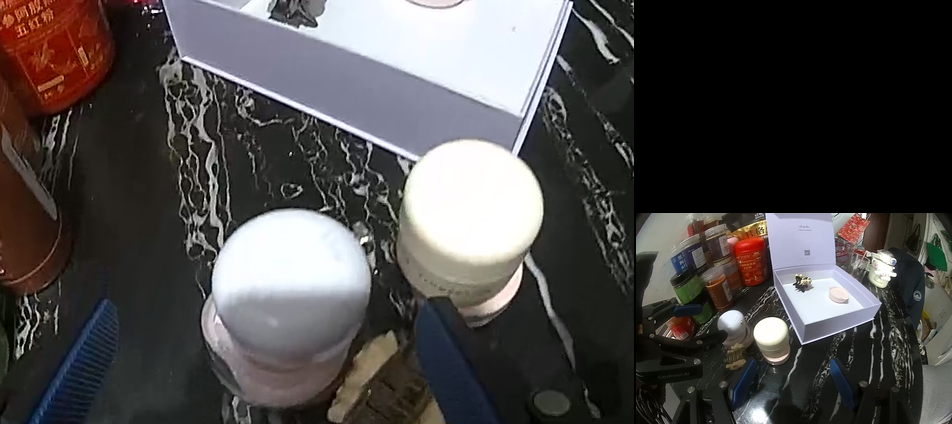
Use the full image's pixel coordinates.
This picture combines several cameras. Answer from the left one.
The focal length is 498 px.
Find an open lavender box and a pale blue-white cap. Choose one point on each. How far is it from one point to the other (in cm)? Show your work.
Open lavender box: pixel (365, 99), depth: about 25.6 cm
Pale blue-white cap: pixel (289, 294), depth: about 14.2 cm
Gap in the image plane: about 8.5 cm
Depth gap = 25.6 - 14.2 = 11.4 cm
Straight-line distance = sqrt(gap in the image plane^2 + depth gap^2) = sqrt(8.5^2 + 11.4^2) = 14.2 cm
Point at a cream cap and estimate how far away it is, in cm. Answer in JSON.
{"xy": [470, 213], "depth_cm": 16.1}
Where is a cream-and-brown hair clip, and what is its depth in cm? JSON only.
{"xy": [385, 403], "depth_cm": 15.5}
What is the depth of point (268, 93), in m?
0.305
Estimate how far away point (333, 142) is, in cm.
27.7
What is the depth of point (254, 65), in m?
0.295
